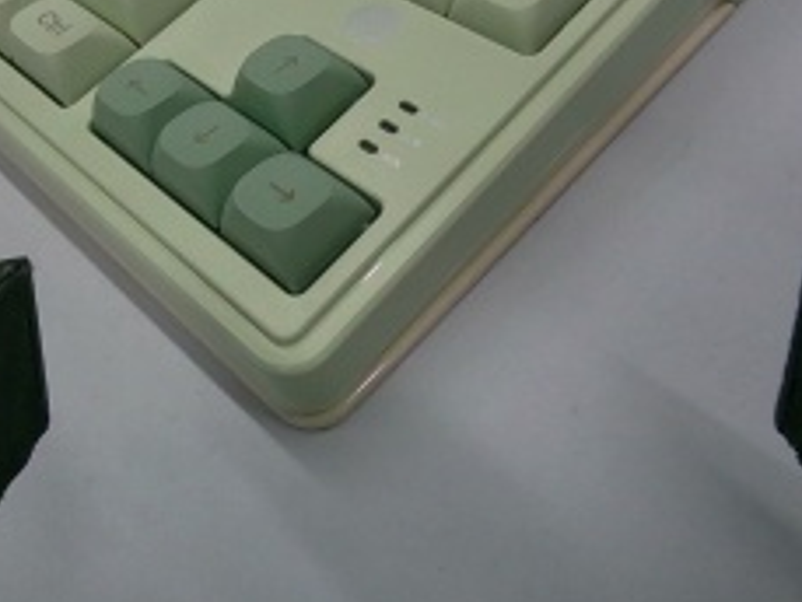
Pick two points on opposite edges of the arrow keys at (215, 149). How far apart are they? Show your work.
Actual span ≈ 1.6 cm
Opposite edges: (174, 193), (244, 120)
Span in the image = √((244 − 174)² + (193 − 120)²) = 101 px
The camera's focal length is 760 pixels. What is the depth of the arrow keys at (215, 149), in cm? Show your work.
Depth = focal length × actual span / span in the image = 760 × 1.6 / 101 = 12.0 cm
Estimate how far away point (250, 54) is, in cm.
14.2
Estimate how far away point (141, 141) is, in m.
0.129
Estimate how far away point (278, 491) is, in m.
0.118
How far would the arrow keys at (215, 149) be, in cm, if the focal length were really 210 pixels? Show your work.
Depth = focal length × actual span / span in the image = 210 × 1.6 / 101 = 3.3 cm
